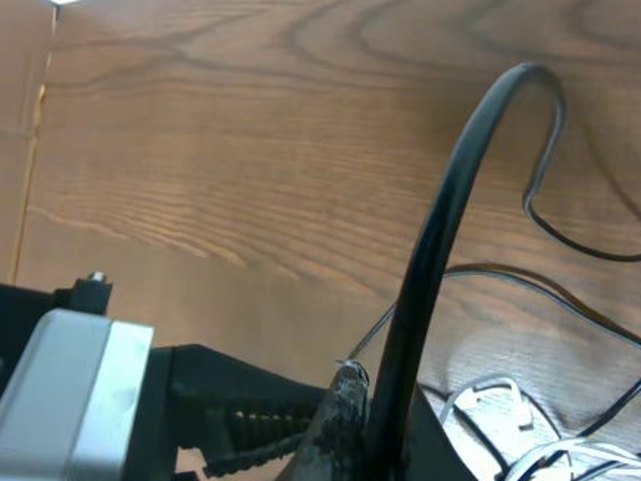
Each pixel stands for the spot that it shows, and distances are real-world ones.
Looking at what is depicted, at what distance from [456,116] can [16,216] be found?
75.0cm

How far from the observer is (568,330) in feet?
1.11

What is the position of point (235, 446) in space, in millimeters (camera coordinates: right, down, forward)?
(-33, 80, 190)

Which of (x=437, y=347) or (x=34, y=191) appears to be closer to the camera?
(x=437, y=347)

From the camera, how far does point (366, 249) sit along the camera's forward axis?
1.459 ft

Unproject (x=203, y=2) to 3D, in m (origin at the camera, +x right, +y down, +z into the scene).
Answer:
(-0.144, -0.297, 0.606)

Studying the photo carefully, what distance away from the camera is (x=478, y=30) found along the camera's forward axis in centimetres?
39.4

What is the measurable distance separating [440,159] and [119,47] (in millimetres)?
533

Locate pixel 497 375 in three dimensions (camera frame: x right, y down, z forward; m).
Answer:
(0.140, 0.107, 0.366)

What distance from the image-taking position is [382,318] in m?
0.43

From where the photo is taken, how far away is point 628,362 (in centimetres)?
31.4

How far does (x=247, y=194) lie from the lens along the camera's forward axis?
0.54 m

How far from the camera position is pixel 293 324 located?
489mm

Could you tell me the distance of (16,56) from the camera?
0.79m

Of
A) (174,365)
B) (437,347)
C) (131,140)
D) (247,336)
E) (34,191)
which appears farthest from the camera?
(34,191)

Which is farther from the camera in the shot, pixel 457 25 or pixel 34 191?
pixel 34 191

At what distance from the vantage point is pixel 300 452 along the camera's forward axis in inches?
2.52

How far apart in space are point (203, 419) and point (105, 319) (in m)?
0.08

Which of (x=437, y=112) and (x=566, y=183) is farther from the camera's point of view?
(x=437, y=112)

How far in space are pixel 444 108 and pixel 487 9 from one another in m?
0.09

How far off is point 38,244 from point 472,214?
0.71 meters

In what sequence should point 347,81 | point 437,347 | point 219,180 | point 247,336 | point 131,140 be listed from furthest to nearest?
point 131,140 → point 219,180 → point 247,336 → point 347,81 → point 437,347

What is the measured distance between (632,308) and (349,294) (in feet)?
0.77
